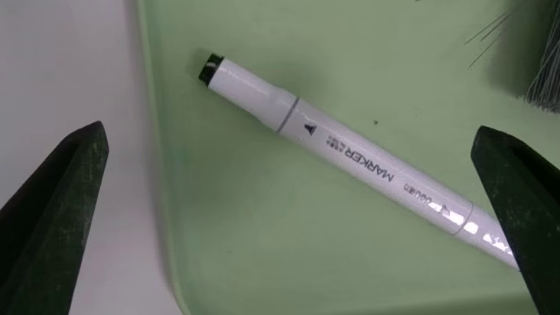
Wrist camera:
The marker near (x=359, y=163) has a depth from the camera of 0.189 m.
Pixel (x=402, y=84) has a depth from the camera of 0.203 m.
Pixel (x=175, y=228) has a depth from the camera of 0.202 m.
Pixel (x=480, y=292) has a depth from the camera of 0.214 m.
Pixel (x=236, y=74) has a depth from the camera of 0.186 m.
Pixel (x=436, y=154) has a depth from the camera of 0.207 m.
